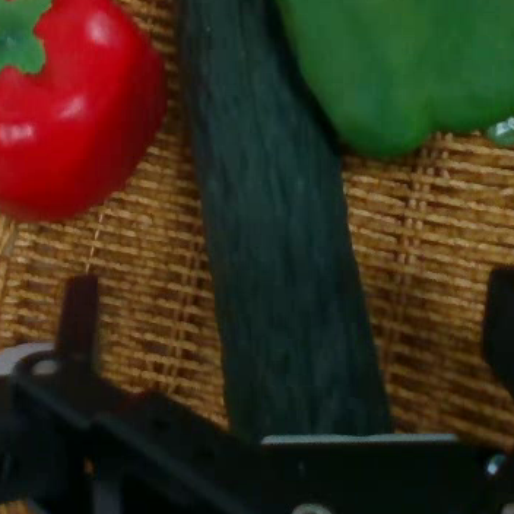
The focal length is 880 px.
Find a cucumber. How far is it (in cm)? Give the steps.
Location: (301, 374)
Edges: (195, 156), (329, 130)
Apparent size = √((329 - 195)² + (156 - 130)²) = 136 px
Actual size ≈ 3.3 cm
Distance = focal length · actual size / apparent size = 880 · 3.3 / 136 = 21.4 cm
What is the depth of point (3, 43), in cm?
22.1
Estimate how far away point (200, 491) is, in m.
0.102
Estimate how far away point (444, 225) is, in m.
0.237
